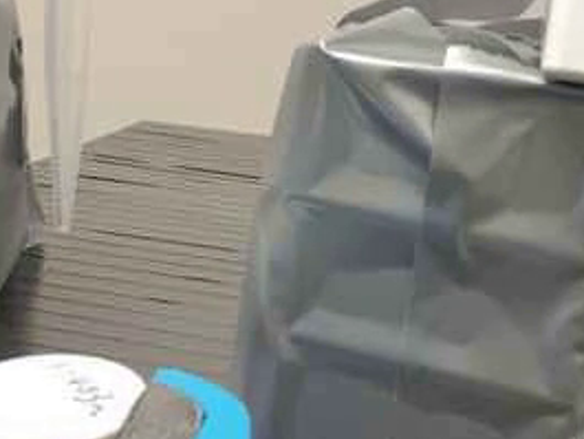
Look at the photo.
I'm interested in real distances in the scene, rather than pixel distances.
What's the spatial distance between the spot at <569, 426> and the spot at <223, 349>?
Answer:
14 centimetres
What's the spatial distance between the spot at <333, 118> and the spot at <388, 204>?
Answer:
2 centimetres
What's the spatial distance between the spot at <236, 290> and the spot at <424, 179>?
Answer:
20 centimetres
